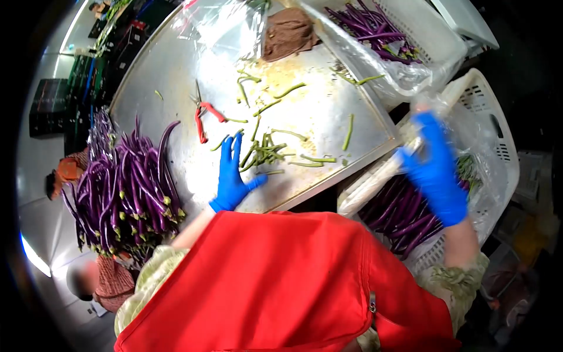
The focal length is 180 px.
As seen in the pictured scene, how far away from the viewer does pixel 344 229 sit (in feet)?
0.705

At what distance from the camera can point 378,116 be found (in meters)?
0.379

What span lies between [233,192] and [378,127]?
0.363 meters

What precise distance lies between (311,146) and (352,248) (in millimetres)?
279

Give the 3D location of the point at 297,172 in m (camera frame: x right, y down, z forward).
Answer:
(0.019, -0.007, 0.449)

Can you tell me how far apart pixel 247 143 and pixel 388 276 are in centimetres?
43.1

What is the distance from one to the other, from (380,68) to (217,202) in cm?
50.3

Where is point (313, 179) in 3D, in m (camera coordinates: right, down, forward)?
(0.056, 0.009, 0.440)

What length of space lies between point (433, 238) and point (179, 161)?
3.025 feet

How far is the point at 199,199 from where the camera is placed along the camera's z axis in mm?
554

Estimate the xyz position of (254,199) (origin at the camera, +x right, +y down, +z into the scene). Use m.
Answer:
(-0.098, 0.065, 0.484)

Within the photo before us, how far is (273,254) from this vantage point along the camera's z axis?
15.5 centimetres

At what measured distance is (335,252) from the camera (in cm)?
17.1

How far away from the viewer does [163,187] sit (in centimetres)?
53.0

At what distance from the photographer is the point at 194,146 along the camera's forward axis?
1.705ft

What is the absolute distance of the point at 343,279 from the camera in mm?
161

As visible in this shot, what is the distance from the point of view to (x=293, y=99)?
42.4 cm
